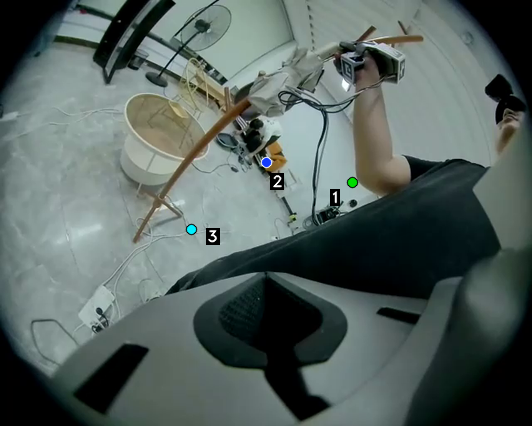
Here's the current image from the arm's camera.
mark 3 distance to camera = 4 ft
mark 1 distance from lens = 11 ft
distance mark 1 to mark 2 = 9 ft
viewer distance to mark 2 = 11 ft
